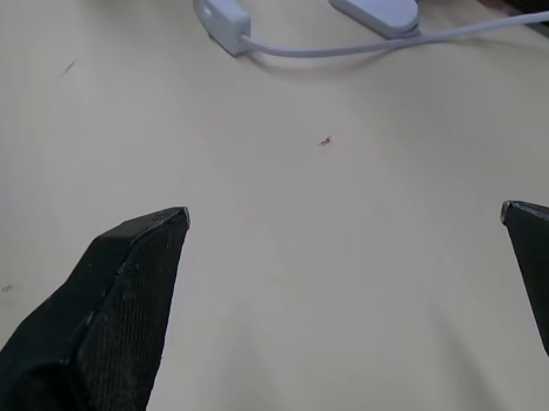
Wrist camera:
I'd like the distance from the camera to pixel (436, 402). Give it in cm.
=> 17.0 centimeters.
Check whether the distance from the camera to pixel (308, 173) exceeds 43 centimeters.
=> Nope
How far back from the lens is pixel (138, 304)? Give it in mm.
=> About 75 millimeters.
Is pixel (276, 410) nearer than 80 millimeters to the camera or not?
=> Nope
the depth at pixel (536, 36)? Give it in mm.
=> 293 millimeters or so.
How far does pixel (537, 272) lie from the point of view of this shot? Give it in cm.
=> It's about 8.7 centimeters away.
